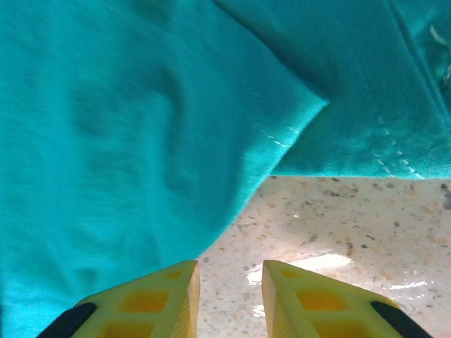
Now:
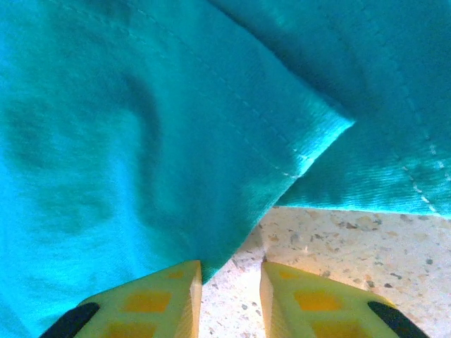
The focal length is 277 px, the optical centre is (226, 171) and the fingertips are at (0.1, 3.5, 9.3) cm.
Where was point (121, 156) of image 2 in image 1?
[152, 131]
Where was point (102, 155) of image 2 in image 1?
[138, 129]
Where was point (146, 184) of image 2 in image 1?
[170, 155]
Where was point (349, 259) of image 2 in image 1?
[333, 223]
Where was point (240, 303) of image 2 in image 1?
[243, 264]
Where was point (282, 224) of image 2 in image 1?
[279, 192]
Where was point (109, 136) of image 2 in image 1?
[145, 114]
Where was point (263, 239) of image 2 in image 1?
[264, 207]
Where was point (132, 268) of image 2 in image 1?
[153, 233]
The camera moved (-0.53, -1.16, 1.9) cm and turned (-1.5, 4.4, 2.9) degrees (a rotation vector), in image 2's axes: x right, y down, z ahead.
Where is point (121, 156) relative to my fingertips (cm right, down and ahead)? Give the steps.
Match in image 1: (152, 131)
Lens distortion: small
Without the rotation = (152, 131) rotated by (1.5, -4.4, -2.9) degrees = (126, 127)
Parallax in y = 127 - 156 = -29 px
Pixels from centre = 127 - 171 = -44 px
Depth = (focal length * move down - pixels from centre * move ahead) / parallax = (277 * (-1.16) - (-44) * 1.9) / (-29) = (-321.32 - (-83.6)) / (-29) = -237.72 / (-29) = 8.2 cm
Right of the camera = (x - centre x) * depth / focal length = (121 - 226) * 8.2 / 277 = -3.1 cm
Down from the camera = (y - centre y) * depth / focal length = (156 - 171) * 8.2 / 277 = -0.4 cm
Offset = (right, down, depth) - fingertips = (-3.1, -0.4, 8.2) - (0.1, 3.5, 9.3) = (-3.2, -3.9, -1.1) cm
Between the fingers? no
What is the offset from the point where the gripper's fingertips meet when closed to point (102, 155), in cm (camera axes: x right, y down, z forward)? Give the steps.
Match in image 1: (138, 129)
Lens distortion: small
Without the rotation = (138, 129) rotated by (1.5, -4.4, -2.9) degrees = (111, 125)
Parallax in y = 125 - 155 = -30 px
Pixels from centre = 125 - 171 = -46 px
Depth = (focal length * move down - pixels from centre * move ahead) / parallax = (277 * (-1.16) - (-46) * 1.9) / (-30) = (-321.32 - (-87.4)) / (-30) = -233.92 / (-30) = 7.8 cm
Right of the camera = (x - centre x) * depth / focal length = (102 - 226) * 7.8 / 277 = -3.5 cm
Down from the camera = (y - centre y) * depth / focal length = (155 - 171) * 7.8 / 277 = -0.5 cm
Offset = (right, down, depth) - fingertips = (-3.5, -0.5, 7.8) - (0.1, 3.5, 9.3) = (-3.6, -4.0, -1.5) cm
Between the fingers? no
